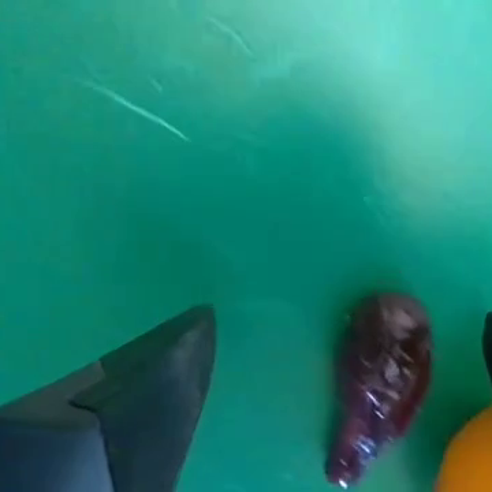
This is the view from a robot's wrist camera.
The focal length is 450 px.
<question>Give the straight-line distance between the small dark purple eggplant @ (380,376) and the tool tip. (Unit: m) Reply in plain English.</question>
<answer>Straight-line range from the fingertips to the small dark purple eggplant @ (380,376): 0.014 meters.</answer>
